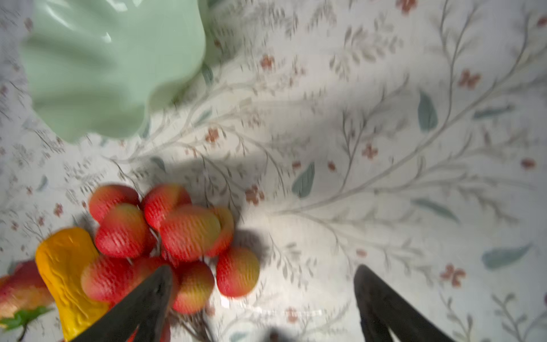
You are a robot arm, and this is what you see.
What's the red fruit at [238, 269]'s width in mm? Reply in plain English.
Probably around 35 mm.

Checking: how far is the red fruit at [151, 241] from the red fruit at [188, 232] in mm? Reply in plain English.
approx 59 mm

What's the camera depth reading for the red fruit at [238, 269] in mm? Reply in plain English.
Somewhere near 154 mm.

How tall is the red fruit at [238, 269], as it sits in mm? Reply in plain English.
It stands 34 mm high.

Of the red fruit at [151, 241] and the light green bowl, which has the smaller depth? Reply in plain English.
The red fruit is nearer the lens.

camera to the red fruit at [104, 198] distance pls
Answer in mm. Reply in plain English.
The camera is 163 mm from the red fruit at [104, 198].

